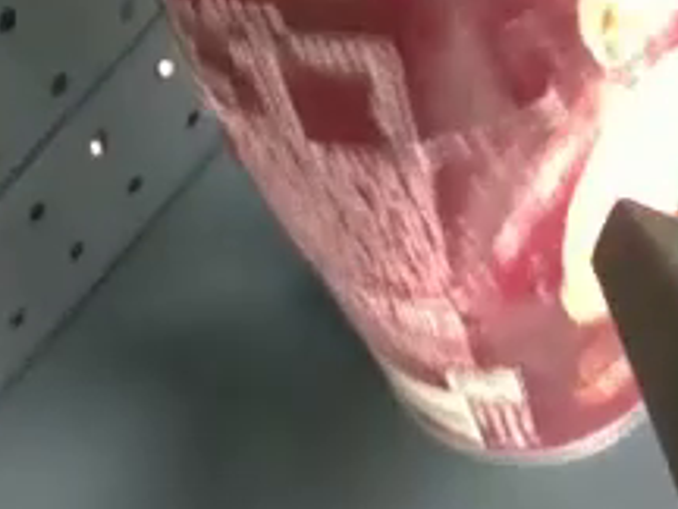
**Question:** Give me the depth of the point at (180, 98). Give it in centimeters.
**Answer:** 27.9 centimeters

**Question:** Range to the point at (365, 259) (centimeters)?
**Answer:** 15.9 centimeters

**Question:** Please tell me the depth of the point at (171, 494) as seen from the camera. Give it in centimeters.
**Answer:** 25.9 centimeters

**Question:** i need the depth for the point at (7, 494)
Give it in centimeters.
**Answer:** 26.7 centimeters

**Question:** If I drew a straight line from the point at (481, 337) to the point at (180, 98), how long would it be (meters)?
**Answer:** 0.133 meters

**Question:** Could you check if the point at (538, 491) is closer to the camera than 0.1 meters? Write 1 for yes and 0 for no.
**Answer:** 0

